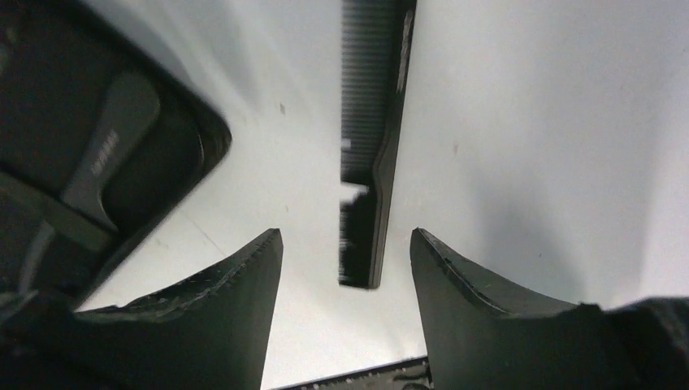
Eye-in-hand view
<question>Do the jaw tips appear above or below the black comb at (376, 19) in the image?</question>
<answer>below</answer>
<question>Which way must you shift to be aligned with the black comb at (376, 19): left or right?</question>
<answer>right</answer>
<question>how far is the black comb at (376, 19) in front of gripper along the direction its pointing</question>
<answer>about 6.4 centimetres</answer>
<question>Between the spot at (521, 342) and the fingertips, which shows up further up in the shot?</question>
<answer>the fingertips</answer>
